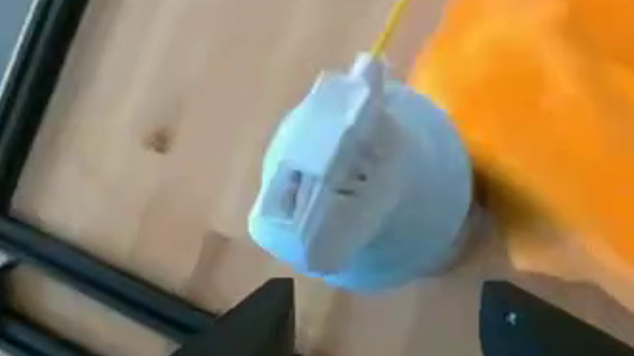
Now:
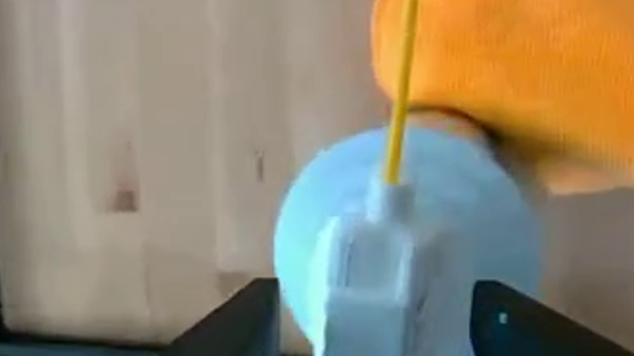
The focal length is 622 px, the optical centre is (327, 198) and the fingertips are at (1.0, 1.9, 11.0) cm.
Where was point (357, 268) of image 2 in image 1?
[322, 94]
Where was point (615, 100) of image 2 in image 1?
[587, 186]
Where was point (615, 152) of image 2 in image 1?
[574, 223]
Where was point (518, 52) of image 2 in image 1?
[520, 120]
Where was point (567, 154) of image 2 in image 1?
[536, 215]
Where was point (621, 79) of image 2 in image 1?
[598, 172]
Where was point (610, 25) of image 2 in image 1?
[603, 130]
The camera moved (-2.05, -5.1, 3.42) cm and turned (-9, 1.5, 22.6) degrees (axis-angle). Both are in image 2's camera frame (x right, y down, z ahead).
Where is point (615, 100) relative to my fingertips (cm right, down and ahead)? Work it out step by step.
Match in image 1: (587, 186)
Lens distortion: small
With the camera's turn undone = (587, 186) rotated by (9, -1.5, -22.6) degrees = (531, -8)
Disparity in y = -8 - 100 = -108 px
Pixels from centre = -8 - 198 = -206 px
Depth = (focal length * move down - pixels from centre * move ahead) / disparity = (622 * (-5.1) - (-206) * 3.42) / (-108) = (-3172.2 - (-704.52)) / (-108) = -2467.68 / (-108) = 22.8 cm
Right of the camera = (x - centre x) * depth / focal length = (615 - 327) * 22.8 / 622 = 10.6 cm
Down from the camera = (y - centre y) * depth / focal length = (100 - 198) * 22.8 / 622 = -3.6 cm
From the fingertips = (right, down, depth) - fingertips = (10.6, -3.6, 22.8) - (1.0, 1.9, 11.0) = (9.6, -5.5, 11.8) cm
Would the fingertips close on that exact spot? no
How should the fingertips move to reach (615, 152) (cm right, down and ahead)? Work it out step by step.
Match in image 1: (574, 223)
Lens distortion: small
With the camera's turn undone = (574, 223) rotated by (9, -1.5, -22.6) degrees = (531, 33)
Disparity in y = 33 - 152 = -119 px
Pixels from centre = 33 - 198 = -165 px
Depth = (focal length * move down - pixels from centre * move ahead) / disparity = (622 * (-5.1) - (-165) * 3.42) / (-119) = (-3172.2 - (-564.3)) / (-119) = -2607.9 / (-119) = 21.9 cm
Right of the camera = (x - centre x) * depth / focal length = (615 - 327) * 21.9 / 622 = 10.1 cm
Down from the camera = (y - centre y) * depth / focal length = (152 - 198) * 21.9 / 622 = -1.6 cm
From the fingertips = (right, down, depth) - fingertips = (10.1, -1.6, 21.9) - (1.0, 1.9, 11.0) = (9.1, -3.5, 10.9) cm
Would the fingertips close on that exact spot? no
